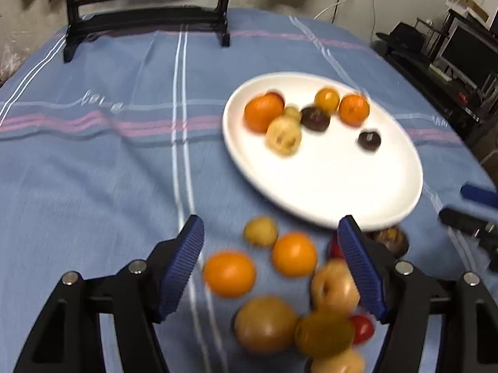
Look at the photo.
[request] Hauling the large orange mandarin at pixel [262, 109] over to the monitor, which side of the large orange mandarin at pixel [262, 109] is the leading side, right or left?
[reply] Right
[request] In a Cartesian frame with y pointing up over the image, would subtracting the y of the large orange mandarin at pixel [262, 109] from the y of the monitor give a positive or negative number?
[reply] Positive
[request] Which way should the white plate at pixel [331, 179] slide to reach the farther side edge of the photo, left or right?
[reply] Left
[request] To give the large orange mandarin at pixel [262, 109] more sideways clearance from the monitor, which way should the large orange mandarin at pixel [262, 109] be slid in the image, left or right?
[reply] Left
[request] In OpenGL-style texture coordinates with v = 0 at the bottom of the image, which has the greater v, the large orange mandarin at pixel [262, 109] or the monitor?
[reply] The monitor
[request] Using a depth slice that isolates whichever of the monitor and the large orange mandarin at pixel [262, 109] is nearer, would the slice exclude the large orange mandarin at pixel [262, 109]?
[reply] No
